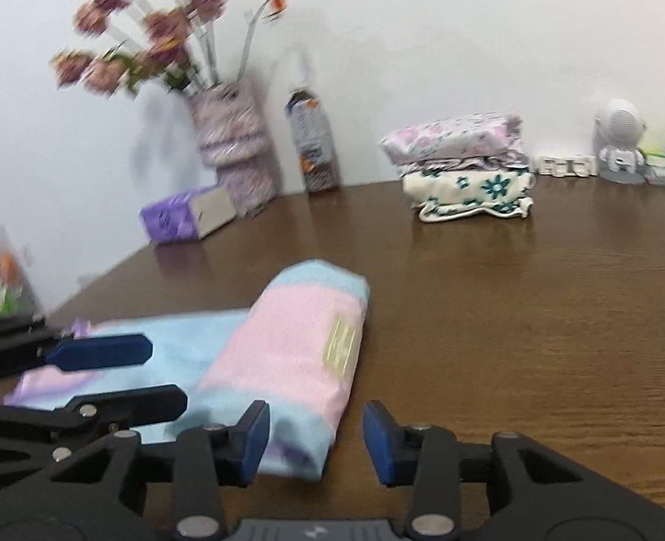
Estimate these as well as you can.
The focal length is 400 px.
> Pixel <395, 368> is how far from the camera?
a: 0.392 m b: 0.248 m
b
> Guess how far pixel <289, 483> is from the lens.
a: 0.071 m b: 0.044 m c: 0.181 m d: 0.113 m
c
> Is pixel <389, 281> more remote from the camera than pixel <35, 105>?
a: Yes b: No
b
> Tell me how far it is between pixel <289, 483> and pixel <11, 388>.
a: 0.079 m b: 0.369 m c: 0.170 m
b
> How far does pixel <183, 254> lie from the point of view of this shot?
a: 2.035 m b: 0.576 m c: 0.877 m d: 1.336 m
b
